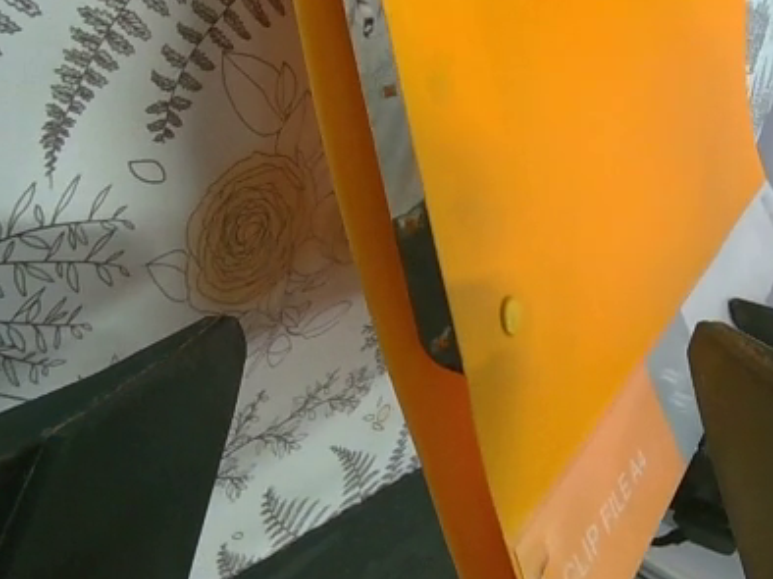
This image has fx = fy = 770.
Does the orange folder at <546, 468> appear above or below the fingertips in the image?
below
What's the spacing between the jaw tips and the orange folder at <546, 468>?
approx. 3.6 cm
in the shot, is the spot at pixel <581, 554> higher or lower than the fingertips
lower
